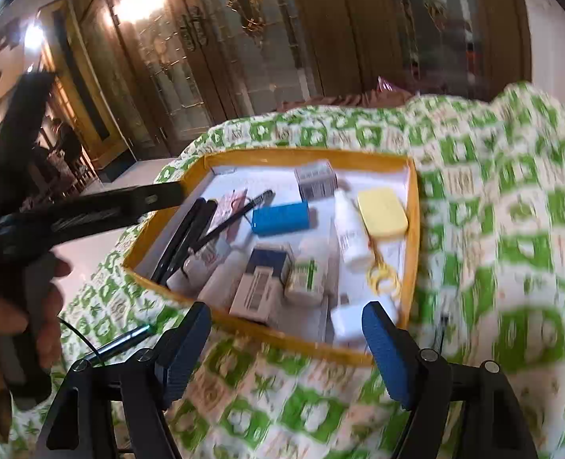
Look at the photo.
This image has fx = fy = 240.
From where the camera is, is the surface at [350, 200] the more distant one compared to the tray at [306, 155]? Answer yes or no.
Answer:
No.
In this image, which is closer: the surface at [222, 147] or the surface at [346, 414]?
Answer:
The surface at [346, 414].
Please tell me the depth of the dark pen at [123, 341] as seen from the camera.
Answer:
Approximately 21.8cm.
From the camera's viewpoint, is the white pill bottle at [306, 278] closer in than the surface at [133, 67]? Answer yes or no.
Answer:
Yes.
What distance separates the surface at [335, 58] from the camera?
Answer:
Approximately 85.0cm.
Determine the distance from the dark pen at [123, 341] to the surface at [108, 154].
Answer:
Approximately 276.2cm.
